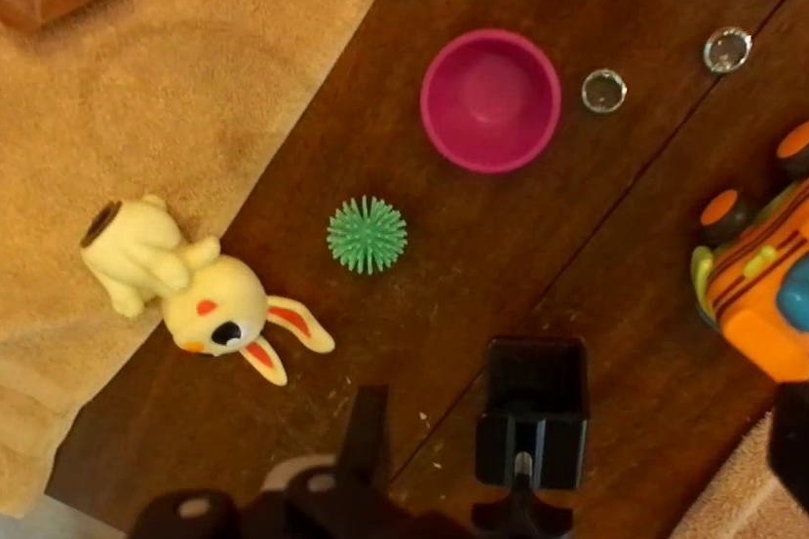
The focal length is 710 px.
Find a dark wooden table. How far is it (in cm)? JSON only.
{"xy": [470, 269], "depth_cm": 38.6}
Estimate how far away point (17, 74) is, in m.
0.350
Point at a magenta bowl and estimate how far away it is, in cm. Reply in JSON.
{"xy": [490, 101], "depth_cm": 33.1}
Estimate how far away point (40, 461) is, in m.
0.500
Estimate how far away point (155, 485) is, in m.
0.507
